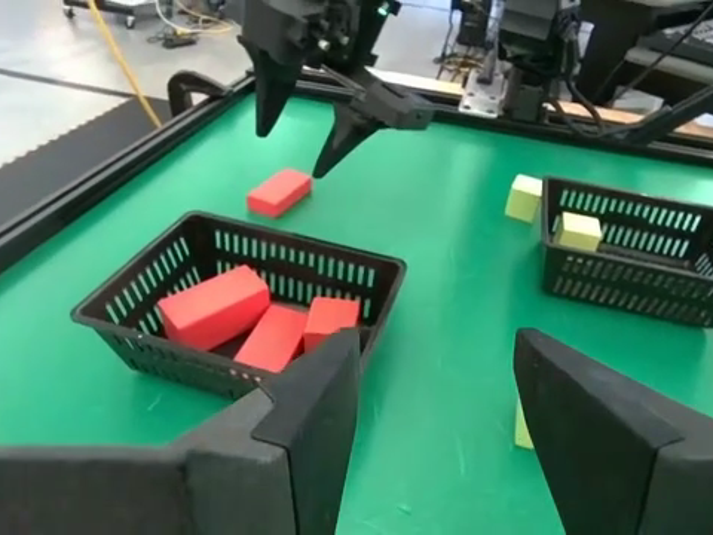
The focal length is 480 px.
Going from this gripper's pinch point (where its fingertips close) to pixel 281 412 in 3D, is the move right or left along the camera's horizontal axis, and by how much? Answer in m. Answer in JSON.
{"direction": "left", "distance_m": 0.029}

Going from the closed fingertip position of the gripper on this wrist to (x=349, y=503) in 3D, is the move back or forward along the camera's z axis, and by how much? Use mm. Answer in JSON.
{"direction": "forward", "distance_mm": 144}

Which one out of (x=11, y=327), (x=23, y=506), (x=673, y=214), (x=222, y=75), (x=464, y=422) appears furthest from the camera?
(x=222, y=75)

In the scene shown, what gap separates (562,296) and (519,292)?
0.03 meters

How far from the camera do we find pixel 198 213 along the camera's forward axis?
13.36 inches

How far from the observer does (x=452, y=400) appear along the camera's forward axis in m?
0.30

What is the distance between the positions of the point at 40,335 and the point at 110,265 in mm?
75

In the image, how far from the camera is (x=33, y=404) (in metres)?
0.29

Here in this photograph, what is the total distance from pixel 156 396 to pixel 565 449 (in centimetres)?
26.6

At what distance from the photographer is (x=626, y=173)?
54.8 centimetres

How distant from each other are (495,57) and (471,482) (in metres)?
0.53

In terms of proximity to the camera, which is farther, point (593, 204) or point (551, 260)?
point (593, 204)

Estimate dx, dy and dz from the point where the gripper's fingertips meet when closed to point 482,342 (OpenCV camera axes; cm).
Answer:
(7.2, 3.3, 23.0)

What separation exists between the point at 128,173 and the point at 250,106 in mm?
220

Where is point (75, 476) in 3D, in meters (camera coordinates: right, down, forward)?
(-0.021, 0.015, 0.037)

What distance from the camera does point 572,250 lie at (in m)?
0.33

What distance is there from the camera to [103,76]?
317.5cm

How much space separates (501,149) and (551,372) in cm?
54.5

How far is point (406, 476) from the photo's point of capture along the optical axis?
0.870 ft

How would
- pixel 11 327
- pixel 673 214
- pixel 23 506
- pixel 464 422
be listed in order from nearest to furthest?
pixel 23 506 → pixel 464 422 → pixel 11 327 → pixel 673 214

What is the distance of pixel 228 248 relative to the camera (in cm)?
34.5

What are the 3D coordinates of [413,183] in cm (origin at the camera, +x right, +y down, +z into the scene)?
(6.1, -8.9, 50.7)

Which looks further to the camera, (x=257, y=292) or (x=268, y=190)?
(x=268, y=190)

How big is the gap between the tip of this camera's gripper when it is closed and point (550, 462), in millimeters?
33

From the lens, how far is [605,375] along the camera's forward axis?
0.250 feet

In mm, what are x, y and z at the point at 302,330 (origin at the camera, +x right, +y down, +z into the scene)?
(-34, 40, 309)

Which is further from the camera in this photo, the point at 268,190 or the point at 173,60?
the point at 173,60
